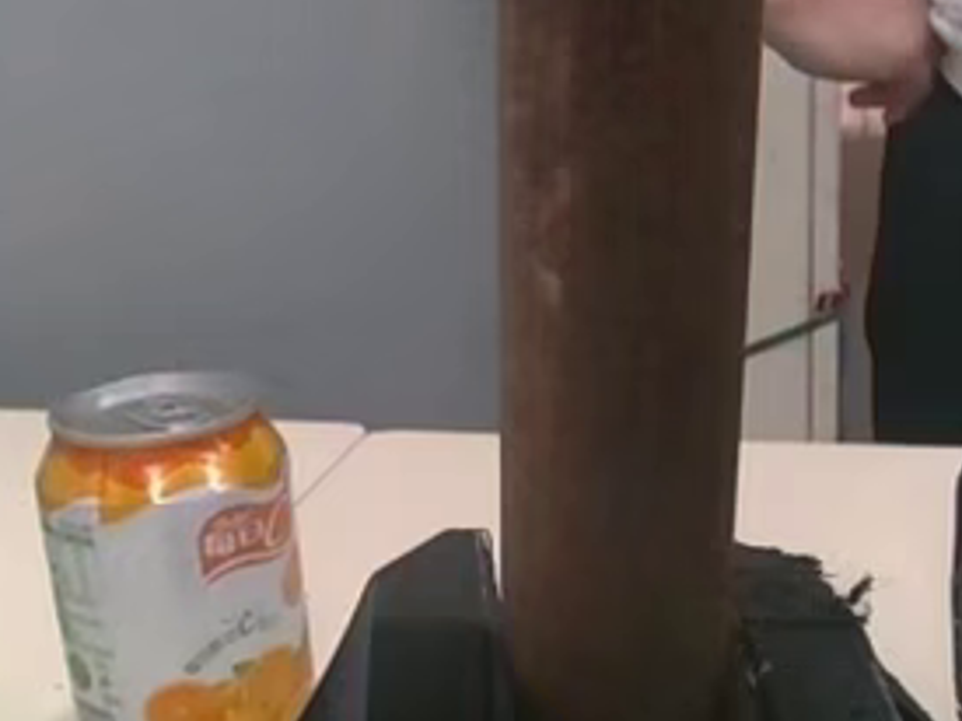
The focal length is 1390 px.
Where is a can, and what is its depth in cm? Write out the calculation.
Location: (166, 502)
Opposite edges: (58, 617), (301, 589)
Apparent size = √((301 − 58)² + (617 − 589)²) = 245 px
Real size ≈ 6.0 cm
Depth = focal length × real size ÷ apparent size = 1390 × 6.0 ÷ 245 = 34.0 cm
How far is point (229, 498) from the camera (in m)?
0.330
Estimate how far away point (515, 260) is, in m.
0.069
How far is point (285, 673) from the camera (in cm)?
35.4
